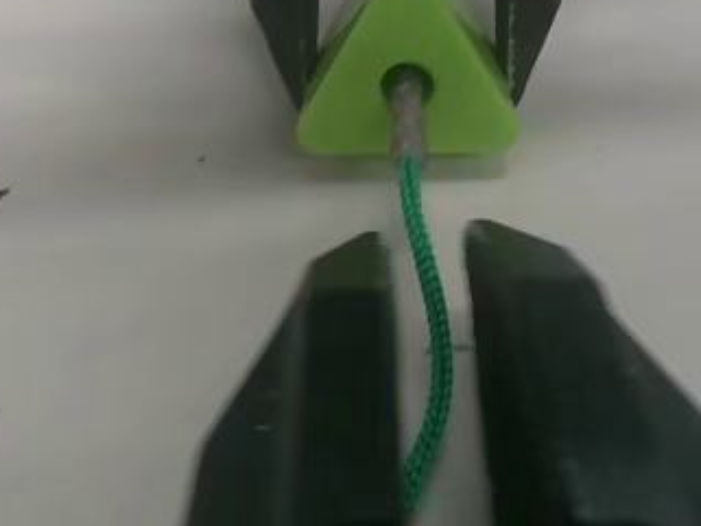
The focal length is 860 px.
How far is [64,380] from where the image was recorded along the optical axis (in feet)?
0.368

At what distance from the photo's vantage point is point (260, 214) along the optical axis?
12.7 centimetres

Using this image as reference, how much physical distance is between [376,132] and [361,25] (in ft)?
0.054

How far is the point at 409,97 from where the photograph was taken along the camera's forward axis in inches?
4.69

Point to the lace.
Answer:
[435, 297]

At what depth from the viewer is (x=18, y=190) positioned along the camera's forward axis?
0.441ft

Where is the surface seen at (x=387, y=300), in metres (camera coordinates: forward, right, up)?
(0.080, 0.003, -0.003)

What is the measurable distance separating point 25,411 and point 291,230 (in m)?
0.042

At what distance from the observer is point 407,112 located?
119 millimetres

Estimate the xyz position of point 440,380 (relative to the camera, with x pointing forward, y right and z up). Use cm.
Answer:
(10.0, 1.0, -1.3)

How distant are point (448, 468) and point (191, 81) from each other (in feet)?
0.281

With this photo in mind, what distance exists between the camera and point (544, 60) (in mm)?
146

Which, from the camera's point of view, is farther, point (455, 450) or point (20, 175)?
point (20, 175)

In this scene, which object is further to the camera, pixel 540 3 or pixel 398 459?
pixel 540 3

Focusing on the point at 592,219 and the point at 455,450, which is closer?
the point at 455,450

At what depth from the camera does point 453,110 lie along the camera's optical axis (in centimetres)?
12.2

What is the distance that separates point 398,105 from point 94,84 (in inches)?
2.39

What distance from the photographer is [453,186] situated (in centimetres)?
12.9
